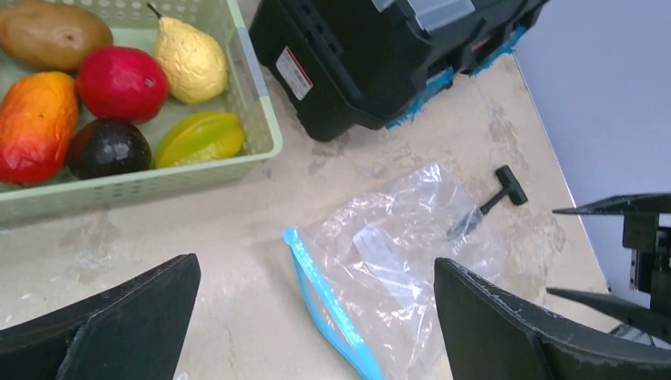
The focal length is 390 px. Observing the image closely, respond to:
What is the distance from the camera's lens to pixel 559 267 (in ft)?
2.26

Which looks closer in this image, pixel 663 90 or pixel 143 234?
pixel 143 234

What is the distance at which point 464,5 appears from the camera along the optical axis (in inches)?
15.89

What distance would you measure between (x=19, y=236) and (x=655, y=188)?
944 millimetres

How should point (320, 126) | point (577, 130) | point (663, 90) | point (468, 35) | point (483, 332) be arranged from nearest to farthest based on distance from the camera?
point (483, 332), point (468, 35), point (320, 126), point (663, 90), point (577, 130)

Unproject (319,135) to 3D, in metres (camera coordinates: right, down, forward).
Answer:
(-0.020, -0.069, 0.499)

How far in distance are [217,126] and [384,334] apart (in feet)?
1.00

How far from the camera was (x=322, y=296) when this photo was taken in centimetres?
39.6

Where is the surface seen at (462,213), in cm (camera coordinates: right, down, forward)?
(19.5, 3.7, 60.2)

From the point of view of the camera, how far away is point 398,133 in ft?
1.95

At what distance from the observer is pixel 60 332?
0.07 m

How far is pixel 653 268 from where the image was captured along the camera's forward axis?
0.40 metres

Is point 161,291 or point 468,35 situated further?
point 468,35

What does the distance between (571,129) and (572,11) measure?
23.9cm

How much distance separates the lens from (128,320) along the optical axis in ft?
0.31

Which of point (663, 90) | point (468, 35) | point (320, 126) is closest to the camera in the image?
point (468, 35)

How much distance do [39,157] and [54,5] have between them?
14.7 centimetres

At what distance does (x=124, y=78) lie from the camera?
341mm

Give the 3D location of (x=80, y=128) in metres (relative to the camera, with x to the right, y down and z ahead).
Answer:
(-0.221, -0.053, 0.338)

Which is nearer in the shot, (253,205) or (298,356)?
(298,356)

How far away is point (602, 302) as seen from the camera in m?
0.40

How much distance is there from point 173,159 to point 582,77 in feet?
2.67

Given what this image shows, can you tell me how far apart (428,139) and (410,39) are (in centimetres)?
29.2
